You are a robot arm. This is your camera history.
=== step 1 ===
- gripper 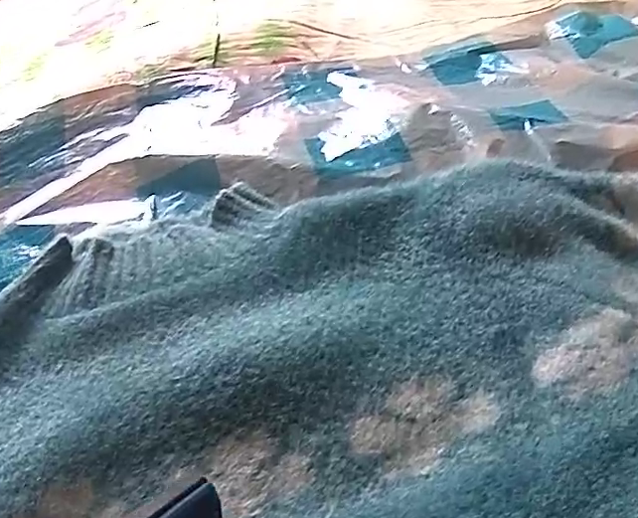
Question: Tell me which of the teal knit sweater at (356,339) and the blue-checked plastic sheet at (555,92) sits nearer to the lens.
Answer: the teal knit sweater

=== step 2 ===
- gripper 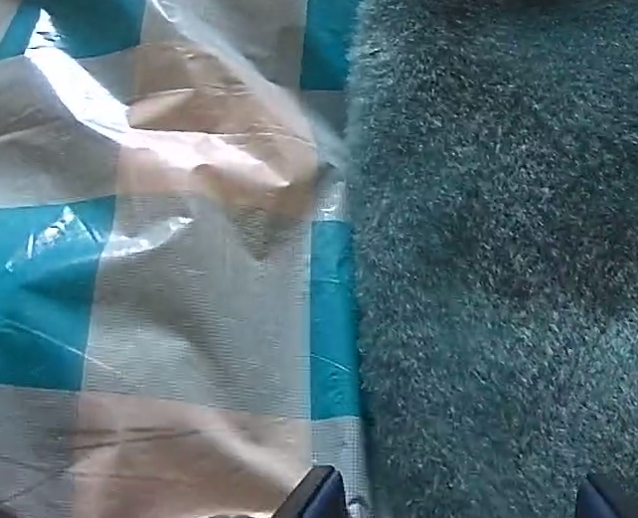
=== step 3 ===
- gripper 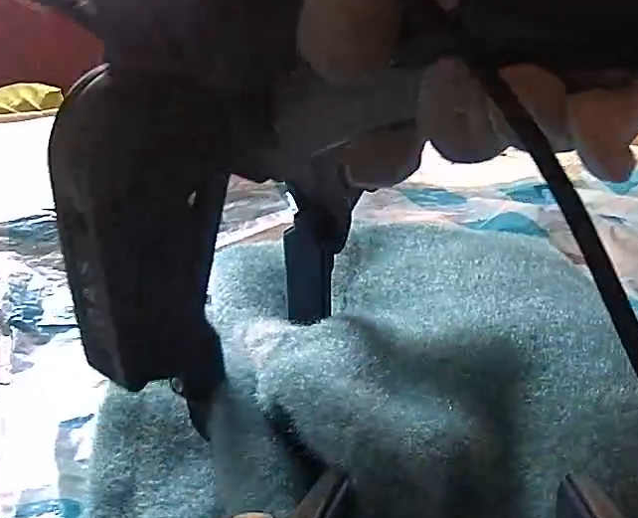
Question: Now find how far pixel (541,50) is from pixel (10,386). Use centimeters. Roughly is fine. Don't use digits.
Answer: thirty-two centimetres

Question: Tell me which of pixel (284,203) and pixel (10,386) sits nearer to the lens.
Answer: pixel (10,386)

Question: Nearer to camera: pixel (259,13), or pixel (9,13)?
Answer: pixel (259,13)

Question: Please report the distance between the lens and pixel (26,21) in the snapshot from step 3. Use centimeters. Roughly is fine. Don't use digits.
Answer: one hundred ninety-six centimetres

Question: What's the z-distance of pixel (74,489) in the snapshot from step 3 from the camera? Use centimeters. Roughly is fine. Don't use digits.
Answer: twenty-eight centimetres

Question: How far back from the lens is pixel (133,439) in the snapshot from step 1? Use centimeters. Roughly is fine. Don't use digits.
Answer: twenty-nine centimetres

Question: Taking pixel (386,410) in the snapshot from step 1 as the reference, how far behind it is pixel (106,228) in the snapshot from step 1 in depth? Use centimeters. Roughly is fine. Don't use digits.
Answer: fifteen centimetres

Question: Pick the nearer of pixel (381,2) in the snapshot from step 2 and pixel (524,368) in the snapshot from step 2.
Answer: pixel (524,368) in the snapshot from step 2

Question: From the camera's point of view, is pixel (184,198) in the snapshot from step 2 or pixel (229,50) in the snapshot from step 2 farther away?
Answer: pixel (229,50) in the snapshot from step 2

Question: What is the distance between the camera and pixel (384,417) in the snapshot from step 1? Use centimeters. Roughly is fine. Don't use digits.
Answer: twenty-eight centimetres

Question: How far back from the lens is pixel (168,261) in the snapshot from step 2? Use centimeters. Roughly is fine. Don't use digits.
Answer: eighteen centimetres

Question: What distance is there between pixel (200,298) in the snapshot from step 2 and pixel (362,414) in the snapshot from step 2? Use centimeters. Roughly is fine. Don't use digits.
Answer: five centimetres

